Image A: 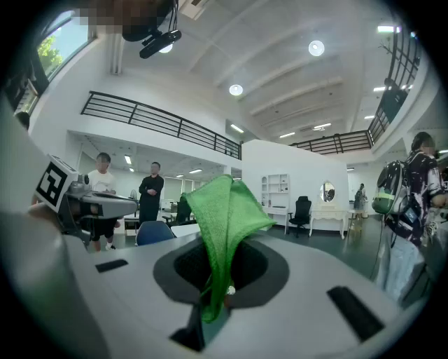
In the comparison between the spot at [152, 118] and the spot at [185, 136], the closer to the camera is the spot at [152, 118].
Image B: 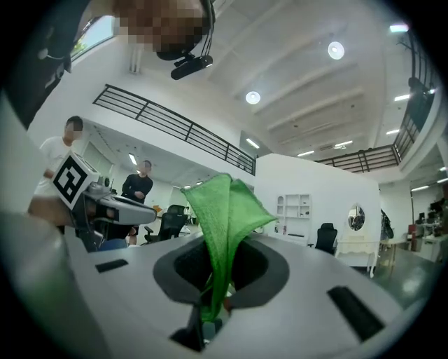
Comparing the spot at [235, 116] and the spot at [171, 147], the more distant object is the spot at [235, 116].
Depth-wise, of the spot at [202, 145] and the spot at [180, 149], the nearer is the spot at [180, 149].
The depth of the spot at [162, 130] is eight feet.
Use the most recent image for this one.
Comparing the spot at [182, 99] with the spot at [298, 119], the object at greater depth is the spot at [298, 119].
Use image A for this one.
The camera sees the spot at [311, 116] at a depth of sixteen feet.
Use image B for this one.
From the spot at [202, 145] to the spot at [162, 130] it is four feet.
